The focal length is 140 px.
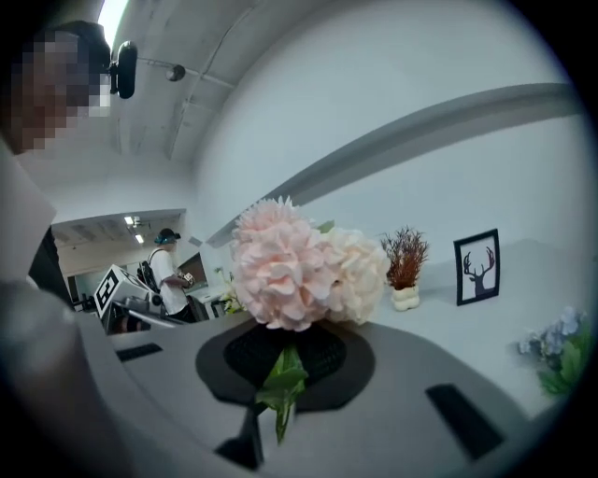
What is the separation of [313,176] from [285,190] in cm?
24.6

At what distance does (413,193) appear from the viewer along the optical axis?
1.917 ft

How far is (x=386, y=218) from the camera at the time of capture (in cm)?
69.1

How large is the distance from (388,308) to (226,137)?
6.456 feet

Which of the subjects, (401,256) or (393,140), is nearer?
(401,256)

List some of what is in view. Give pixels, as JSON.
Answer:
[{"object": "blooms", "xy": [290, 267]}]

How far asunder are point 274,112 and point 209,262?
2182 mm

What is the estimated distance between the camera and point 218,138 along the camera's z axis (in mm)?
1430

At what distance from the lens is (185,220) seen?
2.158 meters

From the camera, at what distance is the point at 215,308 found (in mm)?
1333

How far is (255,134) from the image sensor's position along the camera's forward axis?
101.7 centimetres

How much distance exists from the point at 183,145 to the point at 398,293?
306.8 centimetres

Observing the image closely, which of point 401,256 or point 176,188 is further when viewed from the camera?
point 176,188

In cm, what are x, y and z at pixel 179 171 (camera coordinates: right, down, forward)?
(-204.9, -119.4, 199.4)

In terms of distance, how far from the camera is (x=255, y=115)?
3.239 ft

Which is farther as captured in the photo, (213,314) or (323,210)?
(213,314)

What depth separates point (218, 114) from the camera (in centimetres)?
140.4

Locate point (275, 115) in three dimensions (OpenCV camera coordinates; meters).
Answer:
(-0.143, -0.919, 0.862)
